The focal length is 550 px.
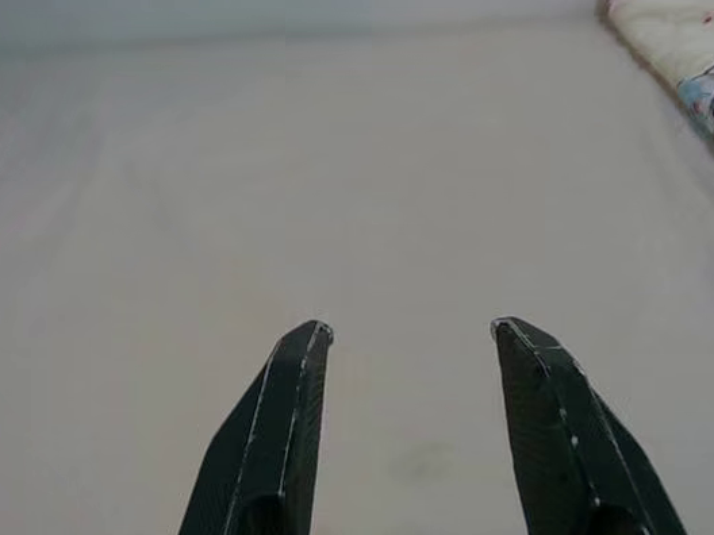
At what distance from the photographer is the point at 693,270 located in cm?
37.6

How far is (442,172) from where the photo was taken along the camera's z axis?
0.51 metres

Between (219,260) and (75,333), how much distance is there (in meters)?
0.11

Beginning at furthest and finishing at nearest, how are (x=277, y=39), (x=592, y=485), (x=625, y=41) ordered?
(x=277, y=39)
(x=625, y=41)
(x=592, y=485)

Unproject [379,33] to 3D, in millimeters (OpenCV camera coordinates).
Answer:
(35, -368, 855)

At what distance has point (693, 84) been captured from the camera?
1.739ft

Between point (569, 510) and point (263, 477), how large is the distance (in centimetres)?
4.0

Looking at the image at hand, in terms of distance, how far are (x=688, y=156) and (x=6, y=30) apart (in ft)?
3.45

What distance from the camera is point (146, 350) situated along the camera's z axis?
14.82 inches

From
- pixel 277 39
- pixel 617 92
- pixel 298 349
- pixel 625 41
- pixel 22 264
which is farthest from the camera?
pixel 277 39

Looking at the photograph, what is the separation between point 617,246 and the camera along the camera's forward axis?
0.40 metres

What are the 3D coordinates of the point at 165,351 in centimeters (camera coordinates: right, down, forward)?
(-12.6, 5.6, 37.3)

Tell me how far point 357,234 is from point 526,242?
0.13 metres

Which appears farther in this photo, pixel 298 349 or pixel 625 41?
pixel 625 41

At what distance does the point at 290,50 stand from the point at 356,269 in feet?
1.77

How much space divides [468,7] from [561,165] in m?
0.48

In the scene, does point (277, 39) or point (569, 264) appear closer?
point (569, 264)

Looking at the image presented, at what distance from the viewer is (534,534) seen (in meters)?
0.09

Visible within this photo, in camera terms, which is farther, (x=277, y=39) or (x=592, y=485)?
(x=277, y=39)

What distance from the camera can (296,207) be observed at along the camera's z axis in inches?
19.38

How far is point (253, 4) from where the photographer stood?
0.88 m

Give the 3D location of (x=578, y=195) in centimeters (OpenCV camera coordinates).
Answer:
(18.7, -6.1, 46.2)

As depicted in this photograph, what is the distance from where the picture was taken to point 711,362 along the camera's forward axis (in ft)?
1.04
